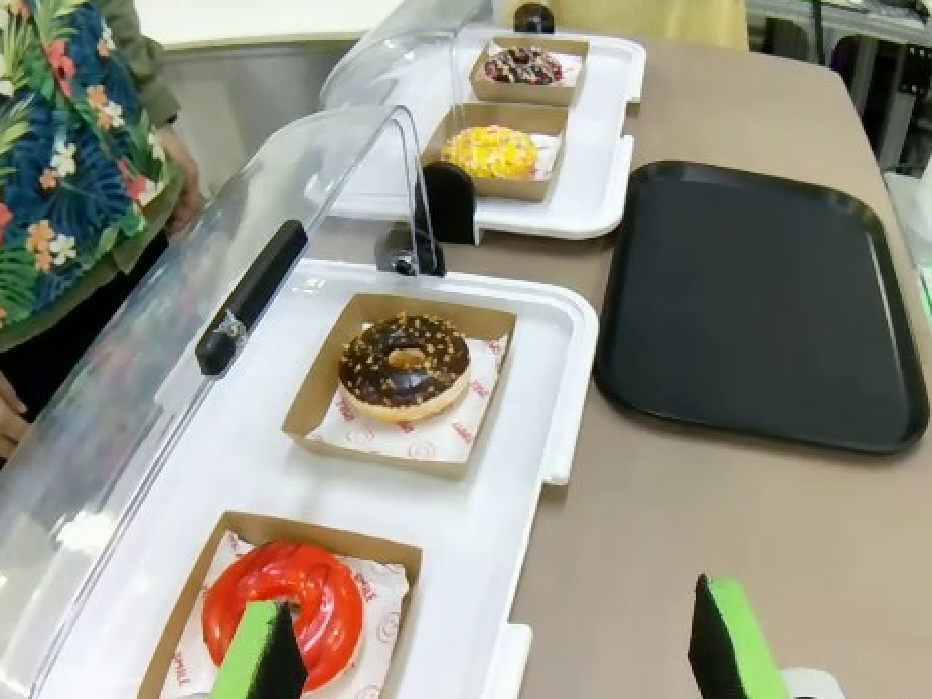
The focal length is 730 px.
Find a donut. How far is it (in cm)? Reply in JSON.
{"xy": [405, 367], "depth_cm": 50.9}
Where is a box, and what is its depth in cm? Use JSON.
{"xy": [534, 119], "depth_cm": 75.9}
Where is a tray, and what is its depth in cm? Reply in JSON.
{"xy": [753, 305], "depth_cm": 56.6}
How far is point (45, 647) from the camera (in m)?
0.238
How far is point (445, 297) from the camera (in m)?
0.578
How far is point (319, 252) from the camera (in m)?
0.646
